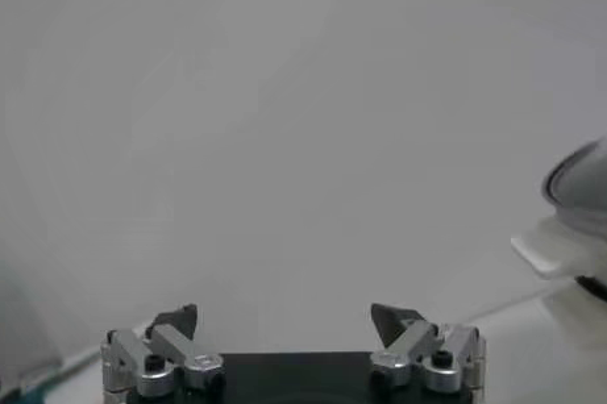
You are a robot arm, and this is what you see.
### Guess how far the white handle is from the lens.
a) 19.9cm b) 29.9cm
b) 29.9cm

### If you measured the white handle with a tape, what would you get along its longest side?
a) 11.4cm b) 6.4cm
b) 6.4cm

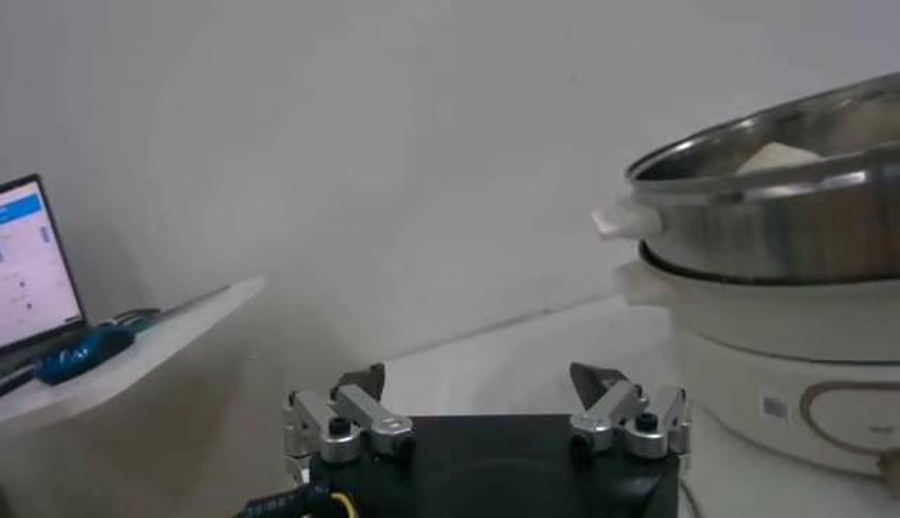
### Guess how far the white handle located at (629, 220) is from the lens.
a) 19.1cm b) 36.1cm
b) 36.1cm

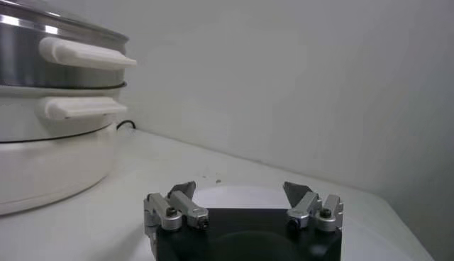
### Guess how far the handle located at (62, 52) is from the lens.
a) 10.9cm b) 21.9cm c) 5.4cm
b) 21.9cm

